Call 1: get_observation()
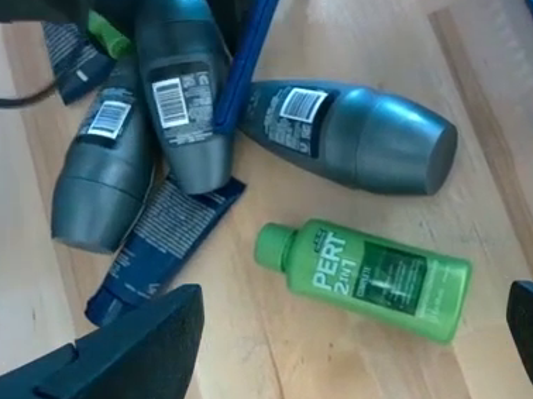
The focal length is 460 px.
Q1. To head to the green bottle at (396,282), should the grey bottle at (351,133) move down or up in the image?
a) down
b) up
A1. a

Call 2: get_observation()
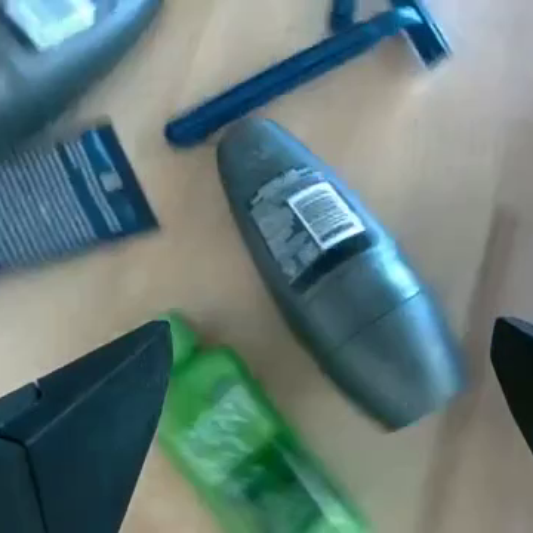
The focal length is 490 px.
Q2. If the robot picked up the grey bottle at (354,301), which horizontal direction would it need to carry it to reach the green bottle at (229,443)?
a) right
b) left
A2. b

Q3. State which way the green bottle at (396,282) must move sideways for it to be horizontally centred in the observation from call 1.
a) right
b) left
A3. b

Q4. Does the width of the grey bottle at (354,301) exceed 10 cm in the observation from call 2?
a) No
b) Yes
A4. a

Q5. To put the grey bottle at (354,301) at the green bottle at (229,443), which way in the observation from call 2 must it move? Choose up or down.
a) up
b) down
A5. b

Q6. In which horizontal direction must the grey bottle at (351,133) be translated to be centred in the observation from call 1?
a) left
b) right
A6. a

